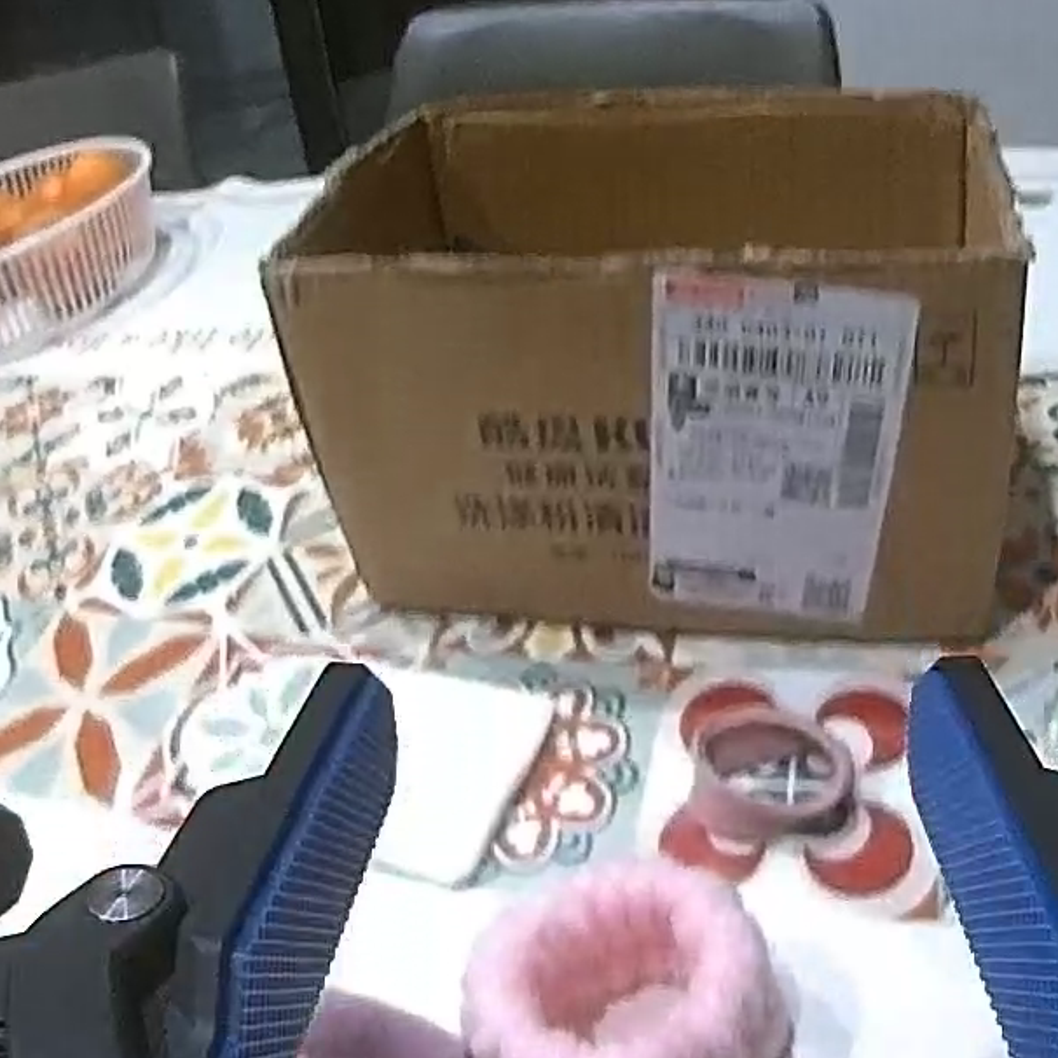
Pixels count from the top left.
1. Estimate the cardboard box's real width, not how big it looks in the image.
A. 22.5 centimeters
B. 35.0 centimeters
A
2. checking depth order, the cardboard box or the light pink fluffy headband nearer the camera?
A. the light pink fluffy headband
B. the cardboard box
A
